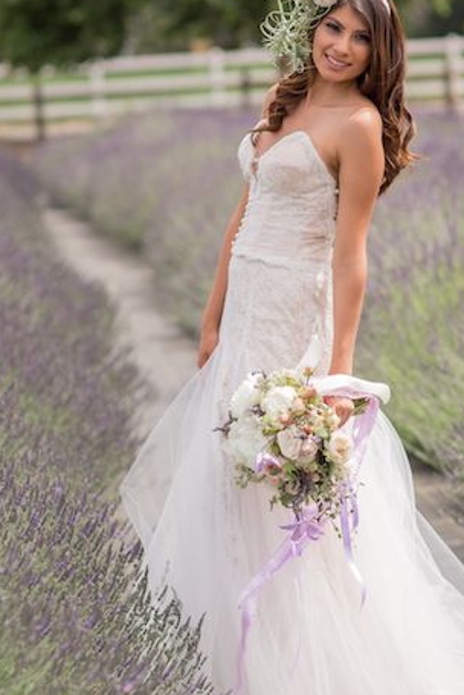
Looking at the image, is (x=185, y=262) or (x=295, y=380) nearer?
(x=295, y=380)

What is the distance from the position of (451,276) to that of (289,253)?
3.99 meters

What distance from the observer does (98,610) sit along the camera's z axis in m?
4.10

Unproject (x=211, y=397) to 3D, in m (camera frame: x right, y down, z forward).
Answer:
(-0.05, 0.12, 5.08)

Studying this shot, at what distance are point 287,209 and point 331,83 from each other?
1.06ft

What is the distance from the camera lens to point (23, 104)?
45442 mm

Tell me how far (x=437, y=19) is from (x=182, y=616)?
5983 centimetres

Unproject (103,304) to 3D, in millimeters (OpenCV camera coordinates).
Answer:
(-649, -219, 10276)

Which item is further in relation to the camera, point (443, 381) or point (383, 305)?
point (383, 305)

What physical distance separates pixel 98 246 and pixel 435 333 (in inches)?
451

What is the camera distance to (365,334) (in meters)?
8.96

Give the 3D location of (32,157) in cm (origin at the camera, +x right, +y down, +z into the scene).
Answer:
(-295, -281, 3025)

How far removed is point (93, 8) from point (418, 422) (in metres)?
16.6

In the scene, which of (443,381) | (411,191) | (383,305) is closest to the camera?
(443,381)

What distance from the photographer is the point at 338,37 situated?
4.85m

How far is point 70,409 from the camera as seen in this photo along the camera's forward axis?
679 cm

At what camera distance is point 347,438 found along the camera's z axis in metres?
4.63

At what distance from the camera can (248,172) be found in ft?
16.8

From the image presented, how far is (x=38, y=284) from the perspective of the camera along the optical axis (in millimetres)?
9510

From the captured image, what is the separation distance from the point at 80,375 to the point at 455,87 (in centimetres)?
2921

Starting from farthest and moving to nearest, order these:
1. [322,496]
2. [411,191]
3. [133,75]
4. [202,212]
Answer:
[133,75]
[202,212]
[411,191]
[322,496]

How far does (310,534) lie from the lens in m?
4.77

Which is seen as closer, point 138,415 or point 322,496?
point 322,496
